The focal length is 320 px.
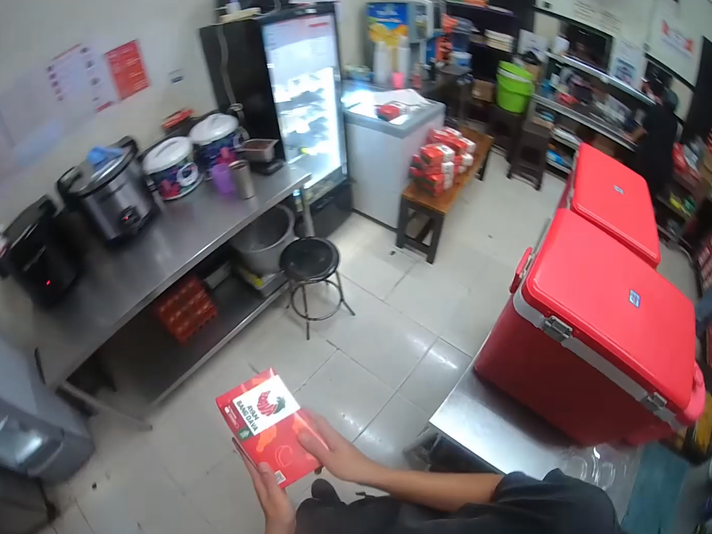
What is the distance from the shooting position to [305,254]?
58.90 inches

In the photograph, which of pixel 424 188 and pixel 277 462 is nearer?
pixel 277 462

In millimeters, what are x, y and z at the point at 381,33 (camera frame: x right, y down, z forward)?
(230, -1739, 1877)

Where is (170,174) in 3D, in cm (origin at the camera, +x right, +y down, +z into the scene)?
(-85.5, -42.9, 123.6)

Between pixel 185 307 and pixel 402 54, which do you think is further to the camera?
pixel 402 54

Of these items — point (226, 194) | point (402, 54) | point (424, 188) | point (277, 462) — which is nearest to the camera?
point (277, 462)

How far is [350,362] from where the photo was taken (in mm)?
1606

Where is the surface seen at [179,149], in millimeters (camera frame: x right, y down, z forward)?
(-823, -555, 1238)

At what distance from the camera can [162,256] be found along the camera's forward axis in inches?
50.62

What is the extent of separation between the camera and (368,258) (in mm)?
2013

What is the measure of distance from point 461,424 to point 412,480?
401 millimetres

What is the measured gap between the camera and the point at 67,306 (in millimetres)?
849

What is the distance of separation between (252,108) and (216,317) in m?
1.156

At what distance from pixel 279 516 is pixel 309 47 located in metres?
1.654

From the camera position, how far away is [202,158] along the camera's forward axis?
4.293 feet

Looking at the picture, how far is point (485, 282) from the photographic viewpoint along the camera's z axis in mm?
1888

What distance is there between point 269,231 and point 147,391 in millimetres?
1211

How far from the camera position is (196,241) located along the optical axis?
1356mm

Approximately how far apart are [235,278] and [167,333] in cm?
51.2

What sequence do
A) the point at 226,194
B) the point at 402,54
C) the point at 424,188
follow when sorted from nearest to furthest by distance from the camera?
the point at 226,194 < the point at 424,188 < the point at 402,54

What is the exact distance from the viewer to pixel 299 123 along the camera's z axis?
1.631m

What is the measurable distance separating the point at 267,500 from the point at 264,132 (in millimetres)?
1613

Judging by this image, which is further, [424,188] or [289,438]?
[424,188]
